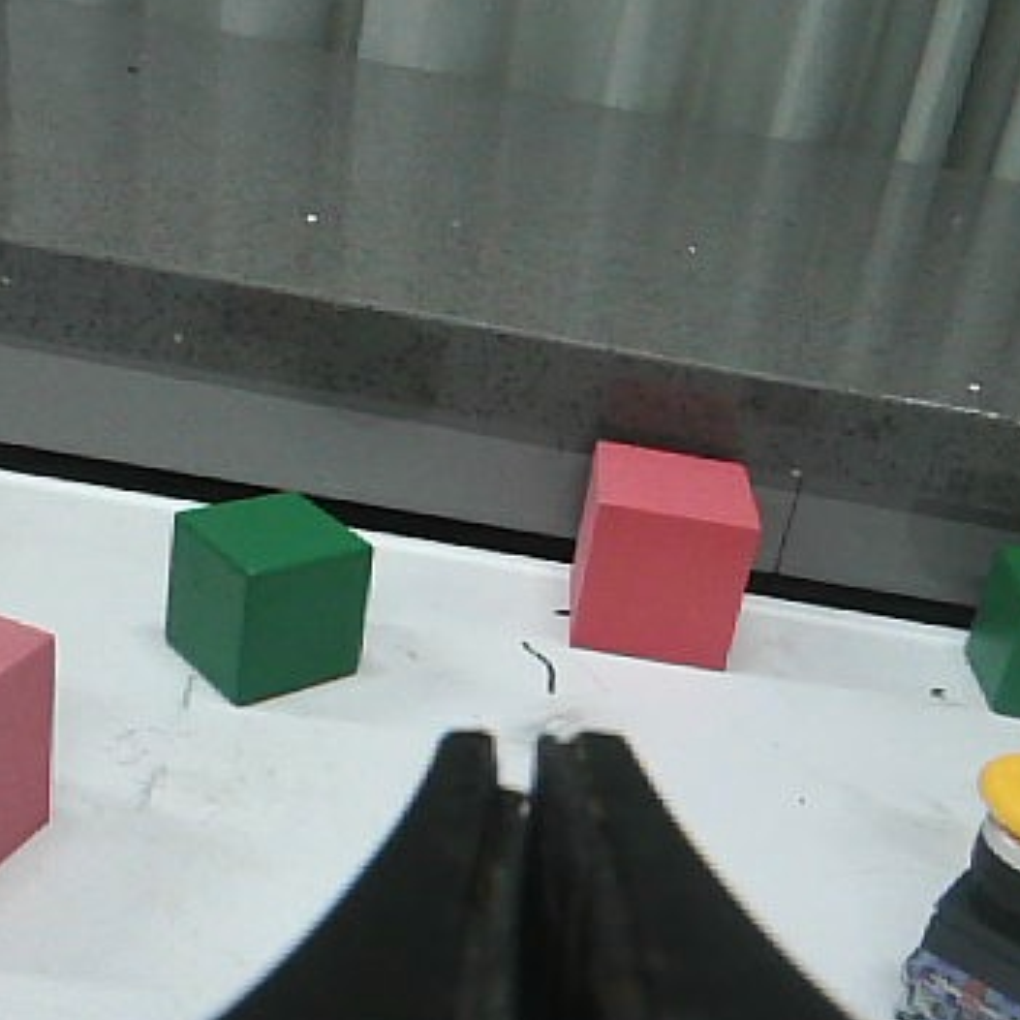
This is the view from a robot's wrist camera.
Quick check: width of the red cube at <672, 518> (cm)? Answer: It's about 6.1 cm across.
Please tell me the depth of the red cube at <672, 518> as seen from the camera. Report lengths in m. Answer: I'd say 0.504 m.
